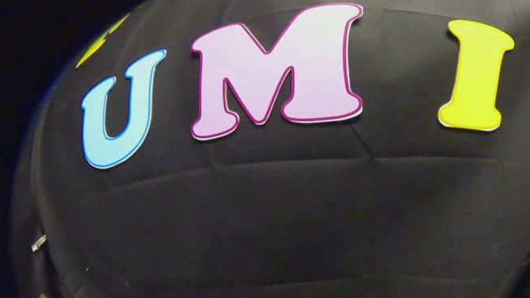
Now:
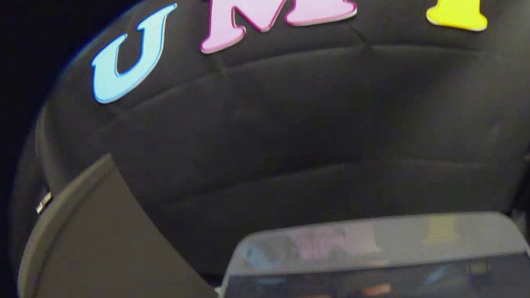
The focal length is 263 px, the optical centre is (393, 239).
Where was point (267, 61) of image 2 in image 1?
[264, 165]
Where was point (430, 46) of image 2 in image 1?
[438, 157]
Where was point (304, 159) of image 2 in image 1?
[303, 272]
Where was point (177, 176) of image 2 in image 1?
[172, 267]
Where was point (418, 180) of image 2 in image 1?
[417, 293]
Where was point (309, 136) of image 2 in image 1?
[308, 251]
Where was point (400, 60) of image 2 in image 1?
[406, 174]
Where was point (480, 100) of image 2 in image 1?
[484, 214]
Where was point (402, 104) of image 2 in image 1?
[405, 223]
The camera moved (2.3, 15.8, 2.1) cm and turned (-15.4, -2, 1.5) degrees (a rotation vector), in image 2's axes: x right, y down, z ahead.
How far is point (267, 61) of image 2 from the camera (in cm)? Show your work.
In image 1: (264, 165)
Lens distortion: too large to triangulate
Depth by eye ≈ 39.1 cm
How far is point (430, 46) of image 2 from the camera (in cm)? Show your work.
In image 1: (438, 157)
Lens distortion: too large to triangulate
Depth by eye ≈ 42.9 cm
